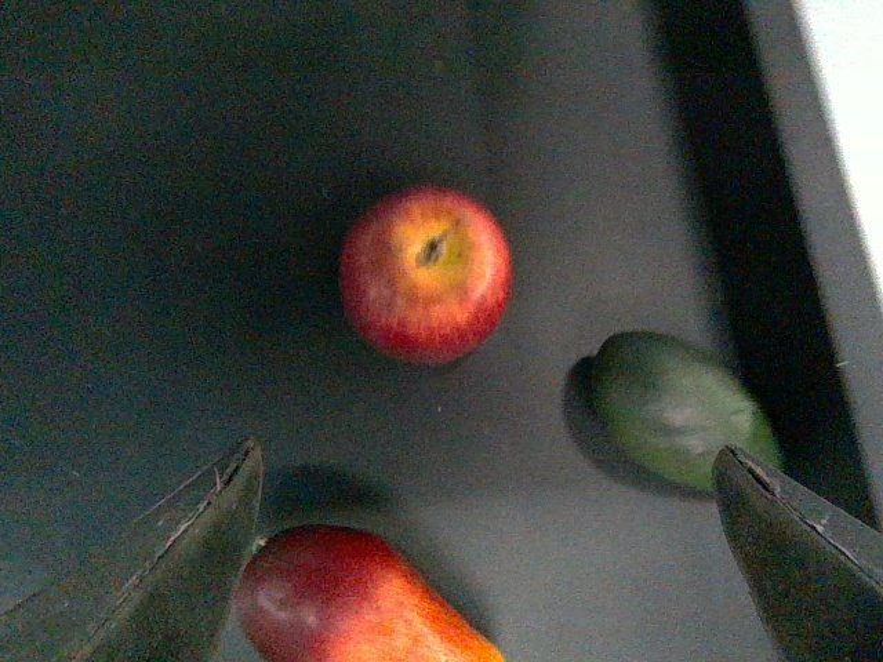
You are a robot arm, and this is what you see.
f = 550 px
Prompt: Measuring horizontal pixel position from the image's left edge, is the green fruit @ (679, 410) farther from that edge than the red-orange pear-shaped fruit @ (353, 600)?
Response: yes

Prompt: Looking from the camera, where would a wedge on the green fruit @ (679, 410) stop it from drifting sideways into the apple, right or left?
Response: left

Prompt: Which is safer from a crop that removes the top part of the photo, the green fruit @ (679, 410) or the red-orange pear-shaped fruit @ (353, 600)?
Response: the red-orange pear-shaped fruit

